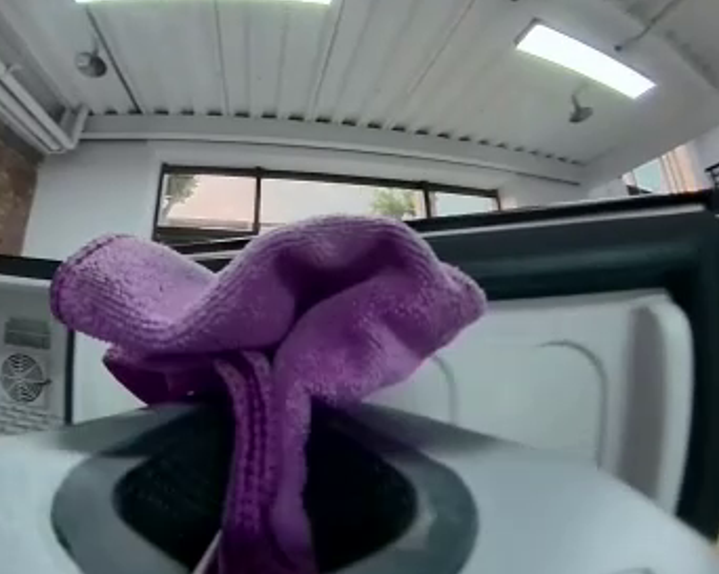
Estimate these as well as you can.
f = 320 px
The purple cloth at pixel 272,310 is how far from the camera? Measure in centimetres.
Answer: 9.1 cm
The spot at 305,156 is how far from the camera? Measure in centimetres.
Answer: 253.6 cm
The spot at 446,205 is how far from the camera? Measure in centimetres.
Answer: 318.9 cm
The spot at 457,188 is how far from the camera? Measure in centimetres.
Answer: 325.4 cm
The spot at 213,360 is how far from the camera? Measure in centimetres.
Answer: 8.7 cm
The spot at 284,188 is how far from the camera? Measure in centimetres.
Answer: 266.5 cm
